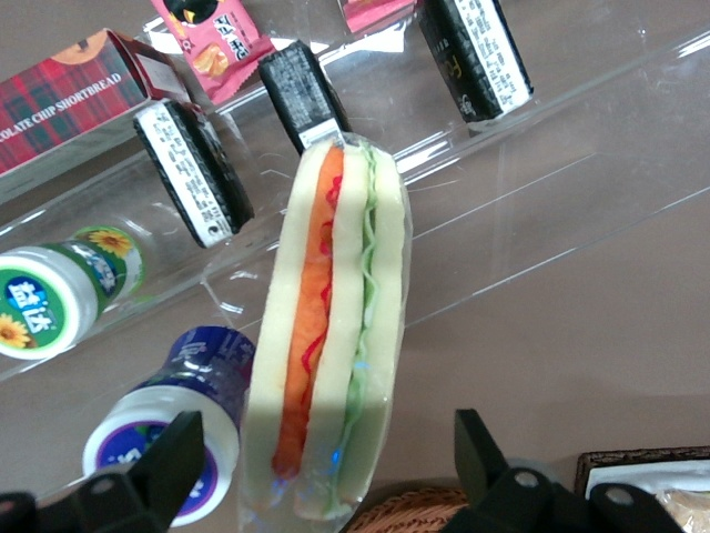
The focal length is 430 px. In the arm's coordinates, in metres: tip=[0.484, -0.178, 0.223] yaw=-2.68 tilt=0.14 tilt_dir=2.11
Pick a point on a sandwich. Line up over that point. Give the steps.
Sandwich: pixel (318, 404)
Where the gripper would land: (333, 414)
Error right in the picture: about -0.004 m
Error up in the picture: about 0.007 m
Picture right, in the arm's axes = (cos(yaw), sin(yaw)) = (cos(-2.68), sin(-2.68)) = (-0.895, -0.445)
Picture up, in the arm's axes = (-sin(yaw), cos(yaw)) = (0.445, -0.895)
Move = error right * picture right + error up * picture up = -0.004 * (-0.895, -0.445) + 0.007 * (0.445, -0.895) = (0.007, -0.004) m
New position = tip + move = (0.484, -0.178) + (0.007, -0.004) = (0.491, -0.182) m
Length of the move = sqrt(0.007^2 + (-0.004)^2) = 0.008 m
Already lined up (within 0.02 m)? 0.008 < 0.02, so yes
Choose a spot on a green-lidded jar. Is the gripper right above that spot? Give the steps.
Green-lidded jar: pixel (58, 285)
Where the gripper would land: (333, 414)
Error right in the picture: about -0.134 m
Error up in the picture: about 0.033 m
Picture right, in the arm's axes = (cos(yaw), sin(yaw)) = (cos(-2.68), sin(-2.68)) = (-0.895, -0.445)
Picture up, in the arm's axes = (-sin(yaw), cos(yaw)) = (0.445, -0.895)
Move = error right * picture right + error up * picture up = -0.134 * (-0.895, -0.445) + 0.033 * (0.445, -0.895) = (0.135, 0.030) m
New position = tip + move = (0.484, -0.178) + (0.135, 0.030) = (0.619, -0.148) m
Length of the move = sqrt(0.135^2 + 0.030^2) = 0.138 m
Lined up (within 0.02 m)? 0.138 >= 0.02, so no
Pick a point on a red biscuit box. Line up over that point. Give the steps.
Red biscuit box: pixel (68, 108)
Where the gripper would land: (333, 414)
Error right in the picture: about -0.149 m
Error up in the picture: about 0.119 m
Picture right, in the arm's axes = (cos(yaw), sin(yaw)) = (cos(-2.68), sin(-2.68)) = (-0.895, -0.445)
Picture up, in the arm's axes = (-sin(yaw), cos(yaw)) = (0.445, -0.895)
Move = error right * picture right + error up * picture up = -0.149 * (-0.895, -0.445) + 0.119 * (0.445, -0.895) = (0.186, -0.040) m
New position = tip + move = (0.484, -0.178) + (0.186, -0.040) = (0.670, -0.218) m
Length of the move = sqrt(0.186^2 + (-0.040)^2) = 0.190 m
Already lined up (within 0.02 m)? 0.190 >= 0.02, so no
